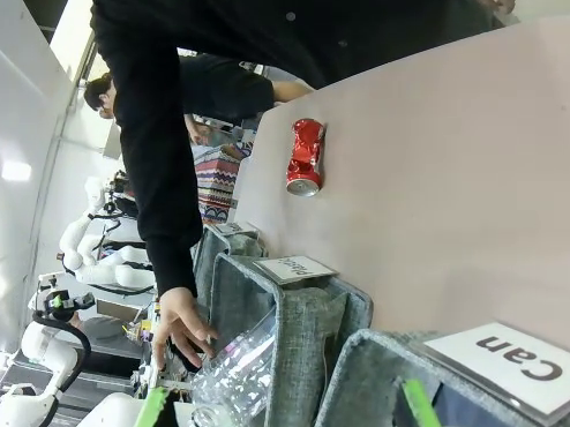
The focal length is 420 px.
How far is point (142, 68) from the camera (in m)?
0.614
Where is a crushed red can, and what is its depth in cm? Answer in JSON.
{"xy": [304, 173], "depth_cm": 62.1}
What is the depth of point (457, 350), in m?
0.253
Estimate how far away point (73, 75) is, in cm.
471.6
